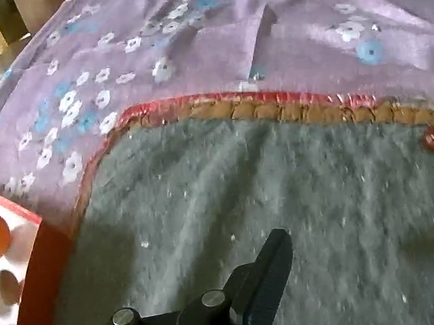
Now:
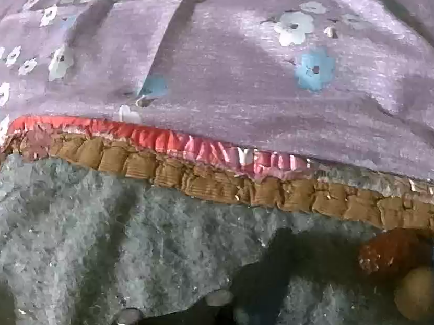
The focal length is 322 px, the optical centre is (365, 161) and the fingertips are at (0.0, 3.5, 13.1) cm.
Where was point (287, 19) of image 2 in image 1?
[344, 25]
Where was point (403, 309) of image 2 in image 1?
out of view
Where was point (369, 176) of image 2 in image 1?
[423, 101]
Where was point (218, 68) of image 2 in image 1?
[303, 58]
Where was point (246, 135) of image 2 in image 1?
[337, 89]
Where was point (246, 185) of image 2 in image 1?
[348, 112]
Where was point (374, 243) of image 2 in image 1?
out of view
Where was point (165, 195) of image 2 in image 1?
[291, 125]
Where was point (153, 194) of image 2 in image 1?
[282, 125]
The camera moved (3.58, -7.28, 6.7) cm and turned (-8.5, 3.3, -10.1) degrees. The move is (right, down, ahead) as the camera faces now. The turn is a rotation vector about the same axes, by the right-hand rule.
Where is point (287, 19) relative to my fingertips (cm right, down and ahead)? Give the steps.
Same point in image 1: (344, 25)
Lens distortion: too large to triangulate
Estimated depth ≈ 16.8 cm
Right of the camera ≈ -4.4 cm
Down from the camera ≈ -8.2 cm
Offset = (right, down, depth) - fingertips = (-4.4, -8.2, 16.8) - (0.0, 3.5, 13.1) = (-4.4, -11.7, 3.7) cm
Between the fingers? no
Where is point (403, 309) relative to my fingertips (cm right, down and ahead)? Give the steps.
Same point in image 1: out of view, so can't triangulate
Estimated depth ≈ 12.0 cm
Right of the camera ≈ 1.6 cm
Down from the camera ≈ 6.0 cm
Offset = (right, down, depth) - fingertips = (1.6, 6.0, 12.0) - (0.0, 3.5, 13.1) = (1.6, 2.5, -1.1) cm
Between the fingers? no
